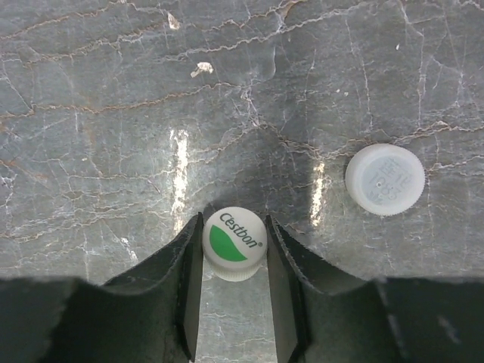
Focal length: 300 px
- Seen from the camera, does reaching the plain white cap at [384, 179] from its left put the hand between the white-and-green cap at [234, 241] and the plain white cap at [384, 179]?
(A) no
(B) yes
- B
- If the photo is rotated 90 degrees clockwise, which ends up farther right: the white-and-green cap at [234, 241] or the plain white cap at [384, 179]?
(A) the plain white cap
(B) the white-and-green cap
- A
- Which way, right or left, should the view swing so the shot moves off the plain white cap at [384, 179] and onto the white-and-green cap at [234, 241]?
(A) right
(B) left
- B
